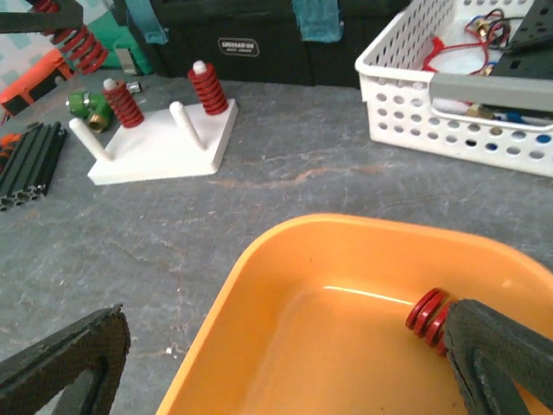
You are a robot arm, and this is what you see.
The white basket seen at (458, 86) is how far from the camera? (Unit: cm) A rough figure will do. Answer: 22 cm
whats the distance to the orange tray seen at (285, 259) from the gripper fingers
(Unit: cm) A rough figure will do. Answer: 11 cm
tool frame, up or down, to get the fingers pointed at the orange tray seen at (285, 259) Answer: down
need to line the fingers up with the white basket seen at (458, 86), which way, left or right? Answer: right
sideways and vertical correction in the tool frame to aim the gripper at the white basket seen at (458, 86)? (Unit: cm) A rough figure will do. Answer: 12 cm to the right, 4 cm up
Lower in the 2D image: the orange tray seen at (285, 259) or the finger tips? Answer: the finger tips
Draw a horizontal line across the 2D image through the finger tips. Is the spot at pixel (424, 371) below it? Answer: yes
